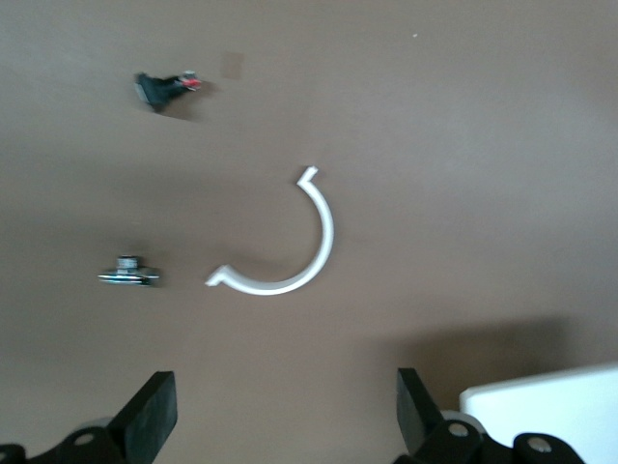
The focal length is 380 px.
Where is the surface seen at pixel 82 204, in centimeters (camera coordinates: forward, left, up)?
(45.6, 28.2, 3.9)

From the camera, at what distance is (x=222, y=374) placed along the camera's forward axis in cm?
51.6

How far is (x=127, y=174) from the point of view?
0.45 meters

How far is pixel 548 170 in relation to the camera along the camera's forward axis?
475 mm

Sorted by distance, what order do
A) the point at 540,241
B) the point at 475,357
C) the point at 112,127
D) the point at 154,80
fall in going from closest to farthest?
the point at 154,80
the point at 112,127
the point at 540,241
the point at 475,357

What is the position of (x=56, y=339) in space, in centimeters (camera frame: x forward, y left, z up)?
(49.3, 34.0, -13.8)

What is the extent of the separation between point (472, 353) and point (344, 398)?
19.4 centimetres

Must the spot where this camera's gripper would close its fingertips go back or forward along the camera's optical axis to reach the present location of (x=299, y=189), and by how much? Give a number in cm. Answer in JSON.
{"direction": "forward", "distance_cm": 30.1}

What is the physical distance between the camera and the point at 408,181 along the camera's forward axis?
470mm

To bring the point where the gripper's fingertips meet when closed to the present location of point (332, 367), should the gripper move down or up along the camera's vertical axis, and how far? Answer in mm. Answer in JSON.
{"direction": "down", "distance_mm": 121}

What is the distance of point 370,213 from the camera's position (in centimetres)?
47.7

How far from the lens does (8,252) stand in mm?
465

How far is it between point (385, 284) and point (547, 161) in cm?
25.9

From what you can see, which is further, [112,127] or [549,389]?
[112,127]

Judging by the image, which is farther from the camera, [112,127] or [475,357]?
[475,357]

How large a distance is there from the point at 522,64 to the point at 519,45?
0.02 m

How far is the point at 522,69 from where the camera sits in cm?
44.7

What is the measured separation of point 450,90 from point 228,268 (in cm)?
35.0

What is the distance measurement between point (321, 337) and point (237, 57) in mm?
367

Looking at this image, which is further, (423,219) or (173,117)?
(423,219)

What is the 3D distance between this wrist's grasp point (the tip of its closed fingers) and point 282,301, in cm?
33.4

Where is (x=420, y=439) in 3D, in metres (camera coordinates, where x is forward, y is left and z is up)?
(0.117, -0.034, -0.064)

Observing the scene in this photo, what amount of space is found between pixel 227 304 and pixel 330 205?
0.615 feet

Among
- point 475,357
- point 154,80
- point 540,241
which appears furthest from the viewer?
point 475,357

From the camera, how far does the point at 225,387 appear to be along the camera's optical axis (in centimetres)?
52.0

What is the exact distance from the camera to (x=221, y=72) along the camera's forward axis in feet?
1.42

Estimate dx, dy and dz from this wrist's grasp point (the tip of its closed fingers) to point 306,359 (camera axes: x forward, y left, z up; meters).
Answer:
(0.353, -0.003, -0.107)
